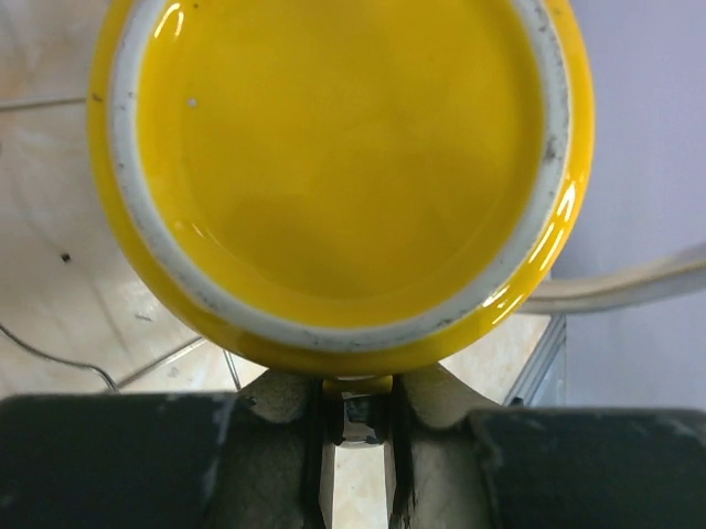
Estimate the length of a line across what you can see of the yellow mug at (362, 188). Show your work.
Real size ≈ 8.8 cm
Edges: (98, 188), (585, 188)
Size in the image = 585 - 98 = 487 px
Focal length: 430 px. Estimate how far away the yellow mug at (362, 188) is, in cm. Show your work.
Distance from the camera = focal length · real size / size in the image = 430 · 8.8 / 487 = 7.8 cm
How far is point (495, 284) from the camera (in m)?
0.076
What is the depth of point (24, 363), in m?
0.152
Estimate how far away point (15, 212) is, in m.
0.144
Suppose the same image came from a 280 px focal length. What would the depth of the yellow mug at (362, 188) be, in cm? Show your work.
Distance from the camera = focal length · real size / size in the image = 280 · 8.8 / 487 = 5.1 cm
